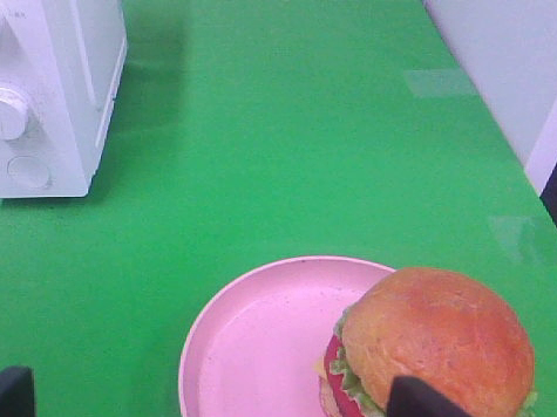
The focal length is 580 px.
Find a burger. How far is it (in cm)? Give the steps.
Position in the image: (432, 339)
Opposite edges: (320, 387), (528, 338)
Span in pixels = √((528 − 320)² + (387 − 338)²) = 214 px
True span ≈ 12.2 cm
Depth = focal length × true span ÷ span in pixels = 580 × 12.2 ÷ 214 = 33.1 cm
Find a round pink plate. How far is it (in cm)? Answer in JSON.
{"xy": [263, 374], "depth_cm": 40.8}
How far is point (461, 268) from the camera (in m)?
0.473
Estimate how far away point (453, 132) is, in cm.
59.3
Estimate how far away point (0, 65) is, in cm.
43.1
